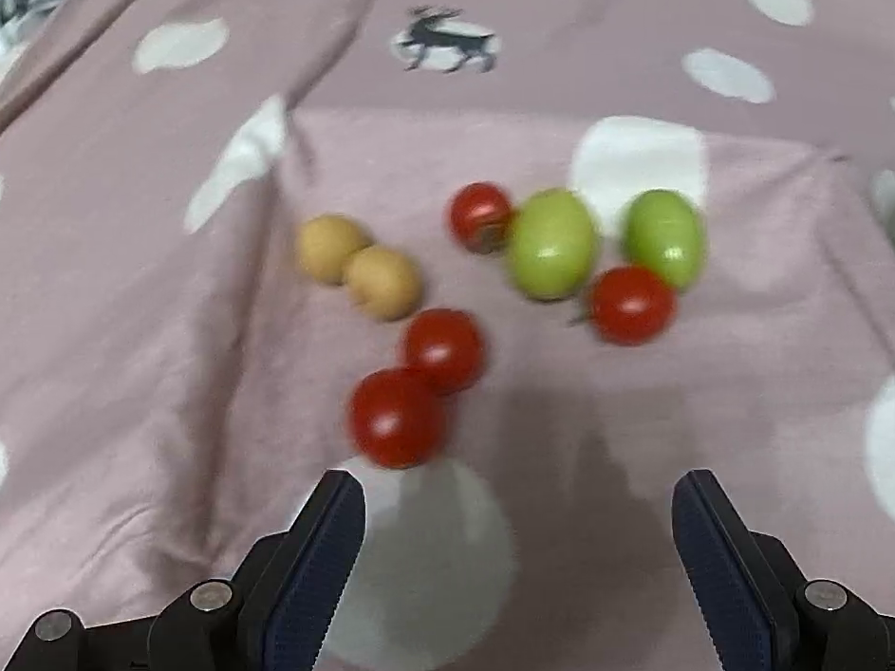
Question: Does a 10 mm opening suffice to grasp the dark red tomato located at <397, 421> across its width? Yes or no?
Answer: No.

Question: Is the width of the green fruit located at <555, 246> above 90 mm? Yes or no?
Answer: No.

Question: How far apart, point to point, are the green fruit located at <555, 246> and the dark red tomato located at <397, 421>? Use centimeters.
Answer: Around 8.6 cm.

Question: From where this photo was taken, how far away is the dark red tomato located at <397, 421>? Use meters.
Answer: Around 0.164 m.

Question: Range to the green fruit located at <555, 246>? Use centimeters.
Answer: Around 20.9 cm.

